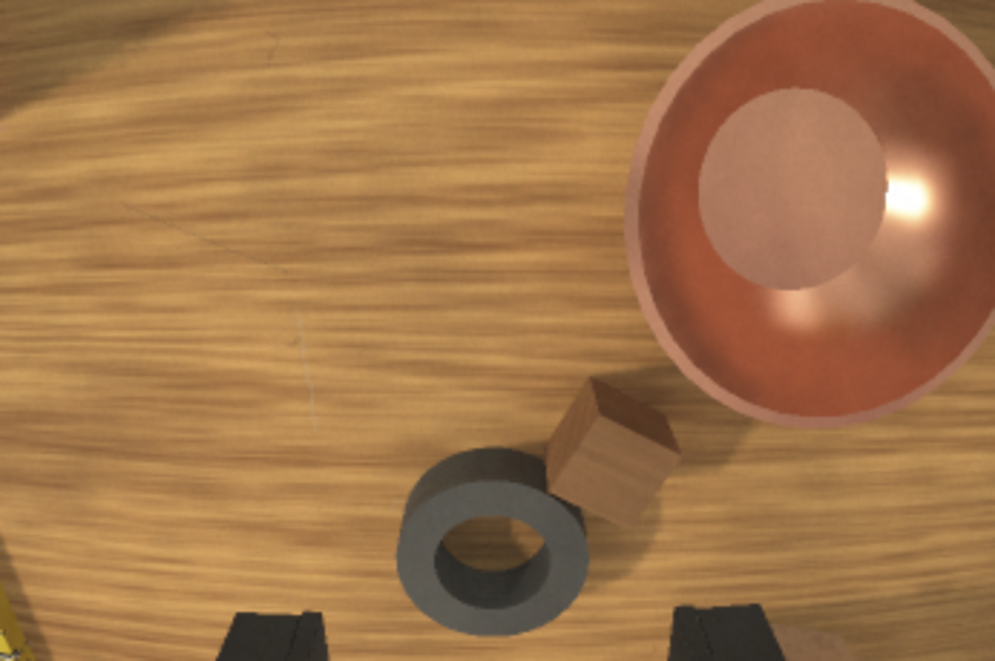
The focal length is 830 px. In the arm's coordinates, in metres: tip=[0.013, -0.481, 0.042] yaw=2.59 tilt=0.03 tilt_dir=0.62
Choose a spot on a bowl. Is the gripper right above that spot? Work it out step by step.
Bowl: at (826, 208)
Where the gripper would land: (499, 297)
Offset right in the picture ≈ 0.085 m
Offset up in the picture ≈ 0.024 m
Picture right, in the arm's axes = (cos(yaw), sin(yaw)) = (cos(2.59), sin(2.59)) = (-0.852, 0.524)
Picture up, in the arm's axes = (-sin(yaw), cos(yaw)) = (-0.524, -0.852)
Move = offset right × picture right + offset up × picture up = 0.085 × (-0.852, 0.524) + 0.024 × (-0.524, -0.852) = (-0.085, 0.024) m
Target = tip + move = (0.013, -0.481) + (-0.085, 0.024) = (-0.072, -0.457) m
Length of the move = √((-0.085)² + 0.024²) = 0.088 m
Lined up (within 0.02 m)? 0.088 ≥ 0.02, so no
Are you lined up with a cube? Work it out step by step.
Cube: at (611, 455)
Where the gripper would land: (499, 297)
Offset right in the picture ≈ 0.027 m
Offset up in the picture ≈ -0.034 m
Picture right, in the arm's axes = (cos(yaw), sin(yaw)) = (cos(2.59), sin(2.59)) = (-0.852, 0.524)
Picture up, in the arm's axes = (-sin(yaw), cos(yaw)) = (-0.524, -0.852)
Move = offset right × picture right + offset up × picture up = 0.027 × (-0.852, 0.524) + (-0.034) × (-0.524, -0.852) = (-0.005, 0.043) m
Target = tip + move = (0.013, -0.481) + (-0.005, 0.043) = (0.008, -0.438) m
Length of the move = √((-0.005)² + 0.043²) = 0.043 m
Lined up (within 0.02 m)? 0.043 ≥ 0.02, so no
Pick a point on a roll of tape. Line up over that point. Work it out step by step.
Roll of tape: at (484, 590)
Where the gripper would land: (499, 297)
Offset right in the picture ≈ -0.006 m
Offset up in the picture ≈ -0.086 m
Picture right, in the arm's axes = (cos(yaw), sin(yaw)) = (cos(2.59), sin(2.59)) = (-0.852, 0.524)
Picture up, in the arm's axes = (-sin(yaw), cos(yaw)) = (-0.524, -0.852)
Move = offset right × picture right + offset up × picture up = -0.006 × (-0.852, 0.524) + (-0.086) × (-0.524, -0.852) = (0.050, 0.070) m
Target = tip + move = (0.013, -0.481) + (0.050, 0.070) = (0.063, -0.411) m
Length of the move = √(0.050² + 0.070²) = 0.086 m
Lined up to begin with (within 0.02 m)? 0.086 ≥ 0.02, so no
